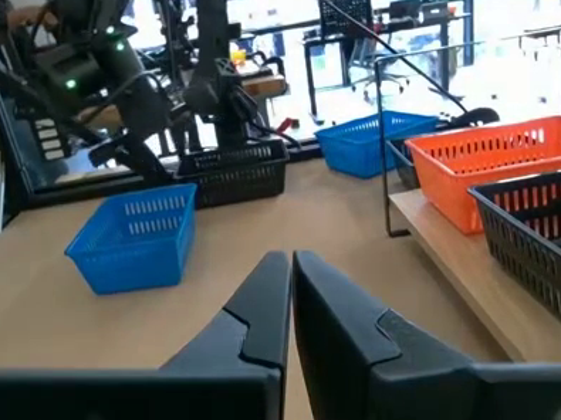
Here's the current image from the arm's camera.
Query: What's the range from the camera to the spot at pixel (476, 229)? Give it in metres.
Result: The depth is 0.396m.
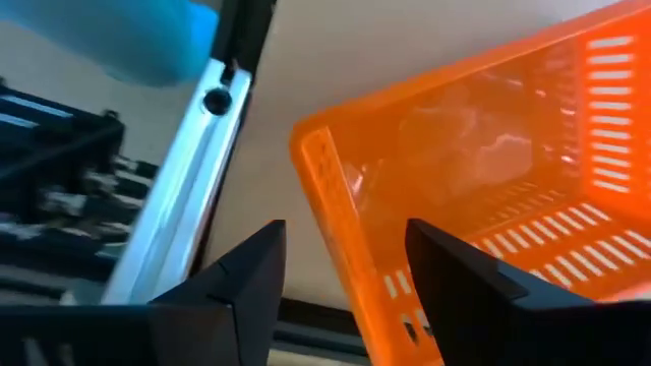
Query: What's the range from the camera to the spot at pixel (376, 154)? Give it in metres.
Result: The depth is 0.168m.
